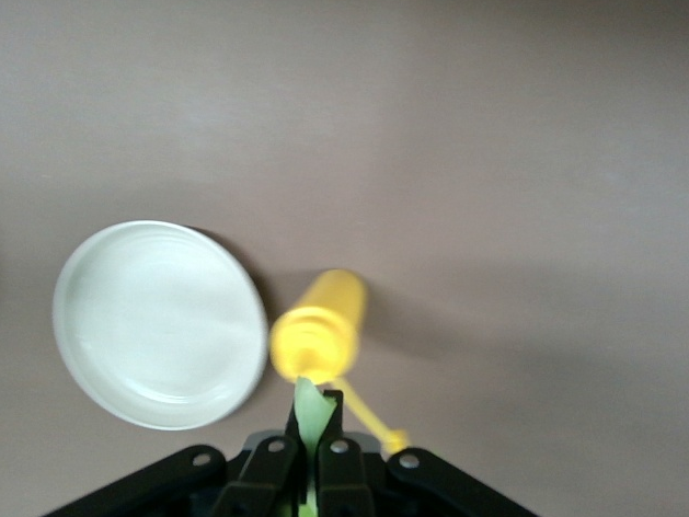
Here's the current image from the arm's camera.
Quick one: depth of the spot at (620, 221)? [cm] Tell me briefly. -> 34.5 centimeters.
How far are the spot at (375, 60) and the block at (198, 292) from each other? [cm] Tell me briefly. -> I don't see any block in this image.
